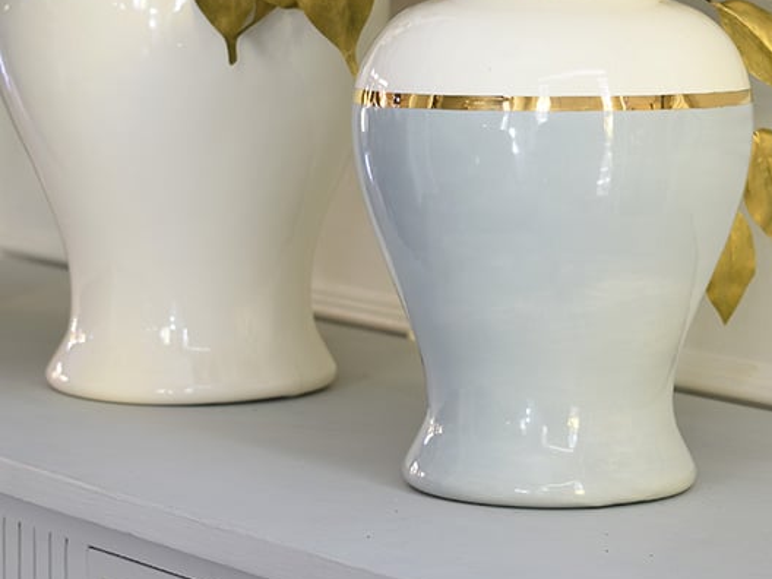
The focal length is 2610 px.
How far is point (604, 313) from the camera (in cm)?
125.5
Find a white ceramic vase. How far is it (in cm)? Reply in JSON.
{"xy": [554, 161], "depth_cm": 123.4}
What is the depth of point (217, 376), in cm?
148.2
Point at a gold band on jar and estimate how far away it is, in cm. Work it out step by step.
Position in the image: (550, 103)
Opposite edges: (354, 100), (749, 100)
Size in pixels = 749 - 354 = 395 px
True size ≈ 18.8 cm
Depth = focal length × true size / size in pixels = 2610 × 18.8 / 395 = 124.2 cm
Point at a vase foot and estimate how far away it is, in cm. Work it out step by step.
Position in the image: (553, 465)
Opposite edges: (404, 468), (693, 462)
Size in pixels = √((693 - 404)² + (468 - 462)²) = 289 px
True size ≈ 14.1 cm
Depth = focal length × true size / size in pixels = 2610 × 14.1 / 289 = 127.3 cm
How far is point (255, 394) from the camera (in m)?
1.488
